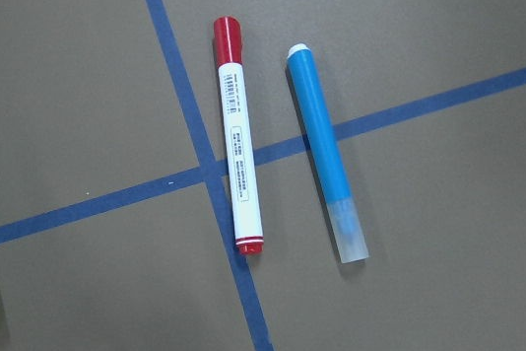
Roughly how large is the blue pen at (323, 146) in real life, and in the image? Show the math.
Actual size ~ 13.1 cm
Endpoints: (295, 46), (355, 259)
Size in the image = sqrt((355 - 295)**2 + (259 - 46)**2) = 221 px
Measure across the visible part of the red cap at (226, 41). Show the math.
Actual size ~ 1.6 cm
Endpoints: (215, 42), (240, 40)
Size in the image = sqrt((240 - 215)**2 + (42 - 40)**2) = 25 px
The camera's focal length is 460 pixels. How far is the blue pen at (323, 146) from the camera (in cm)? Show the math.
Distance from the camera = focal length * actual size / size in the image = 460 * 13.1 / 221 = 27.3 cm
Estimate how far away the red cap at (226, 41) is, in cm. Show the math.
Distance from the camera = focal length * actual size / size in the image = 460 * 1.6 / 25 = 29.4 cm
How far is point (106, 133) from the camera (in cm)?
28.0
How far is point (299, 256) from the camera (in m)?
0.264
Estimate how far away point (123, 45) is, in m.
0.290
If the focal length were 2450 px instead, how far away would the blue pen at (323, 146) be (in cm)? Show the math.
Distance from the camera = focal length * actual size / size in the image = 2450 * 13.1 / 221 = 145.2 cm
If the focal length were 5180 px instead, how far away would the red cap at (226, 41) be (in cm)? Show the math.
Distance from the camera = focal length * actual size / size in the image = 5180 * 1.6 / 25 = 331.5 cm
